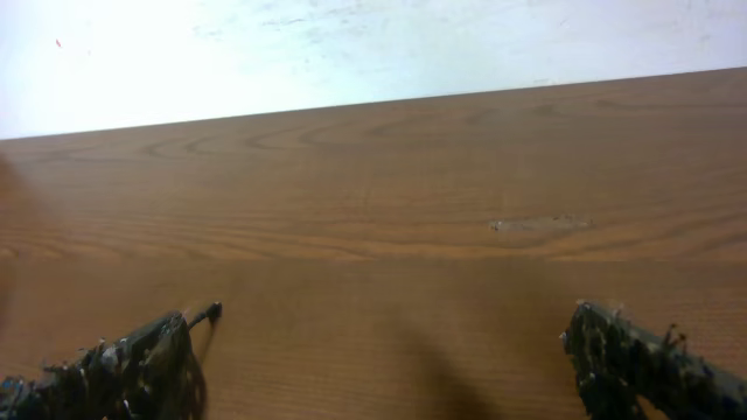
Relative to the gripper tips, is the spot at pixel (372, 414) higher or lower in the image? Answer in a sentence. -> In the image, the spot at pixel (372, 414) appears lower than the gripper tips.
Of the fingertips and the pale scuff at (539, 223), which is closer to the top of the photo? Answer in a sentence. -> The pale scuff at (539, 223) is closer to the top edge than the fingertips.
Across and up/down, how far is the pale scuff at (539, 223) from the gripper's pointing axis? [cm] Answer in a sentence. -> Move the gripper 14.8 centimeters right and 7.9 centimeters down.
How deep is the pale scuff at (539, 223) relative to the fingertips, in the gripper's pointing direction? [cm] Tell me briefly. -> About 22.6 centimeters, forward only.
